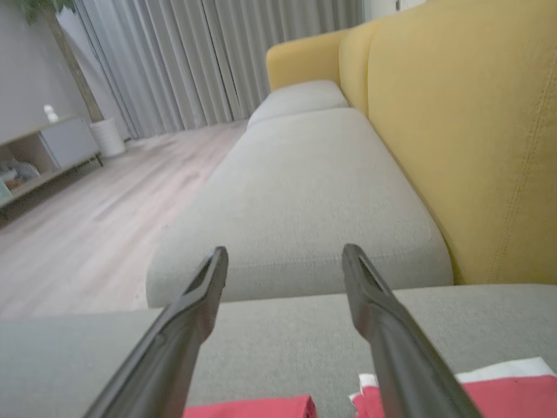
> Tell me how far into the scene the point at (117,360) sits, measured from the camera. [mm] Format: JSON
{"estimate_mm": 307}
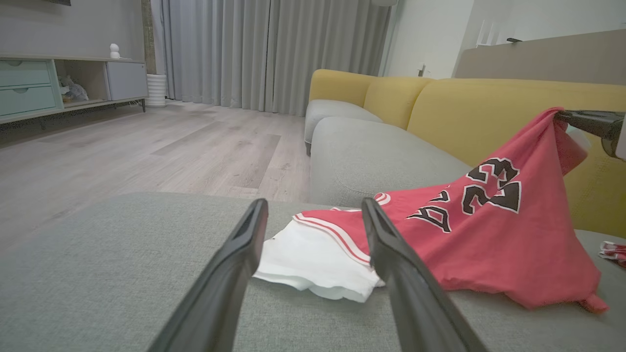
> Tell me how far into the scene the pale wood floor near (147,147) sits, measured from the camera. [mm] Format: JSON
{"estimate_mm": 1545}
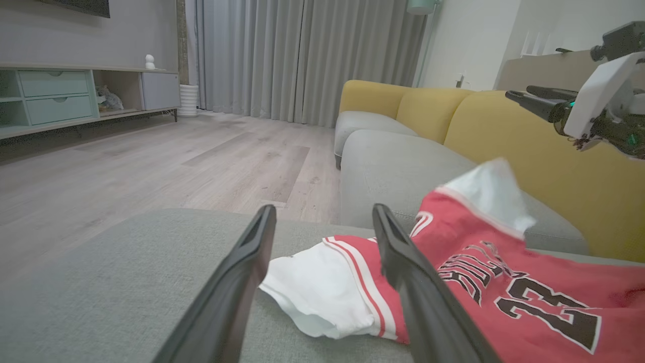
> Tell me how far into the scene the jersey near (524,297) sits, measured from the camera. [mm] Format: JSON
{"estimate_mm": 252}
